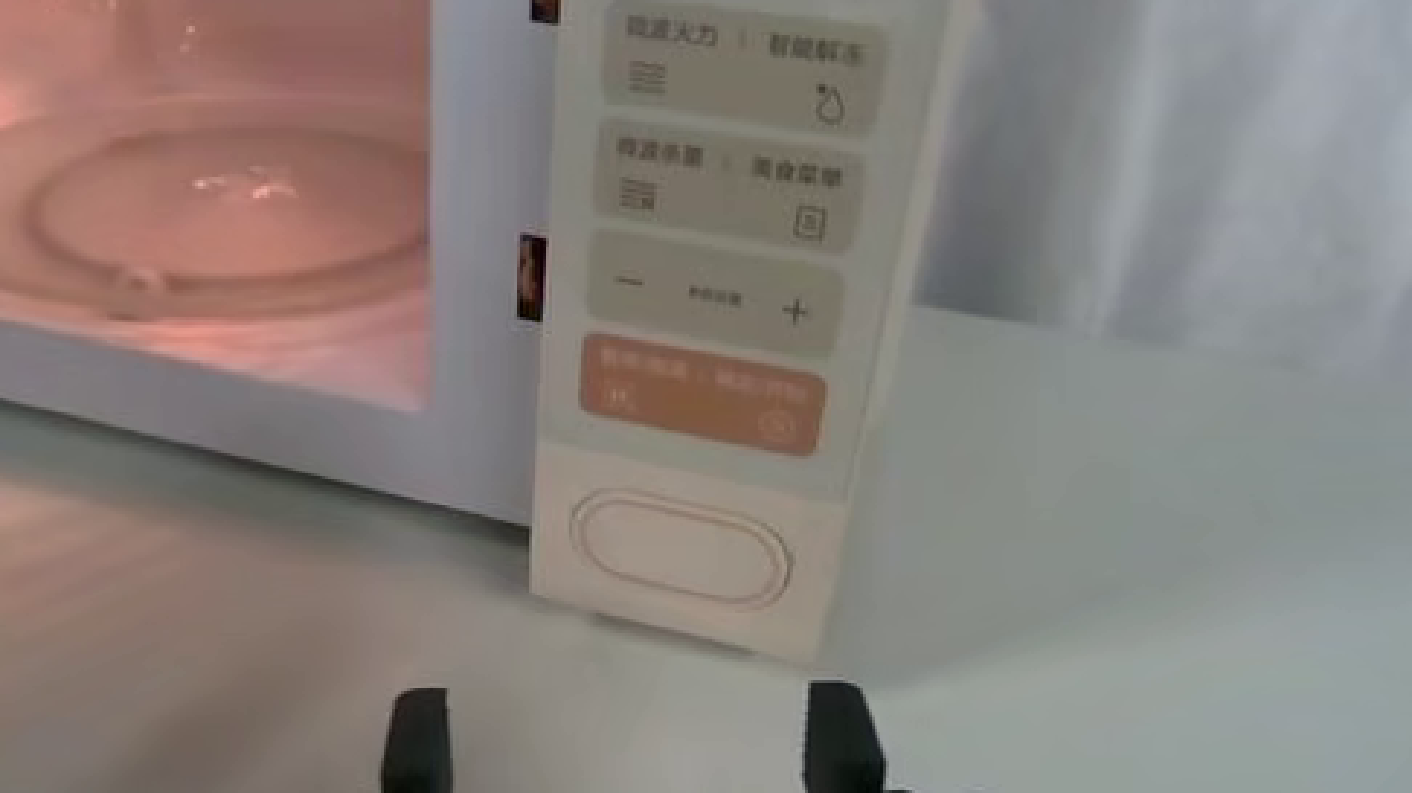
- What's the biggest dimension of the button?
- 58 millimeters.
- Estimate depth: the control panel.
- 242 millimeters.
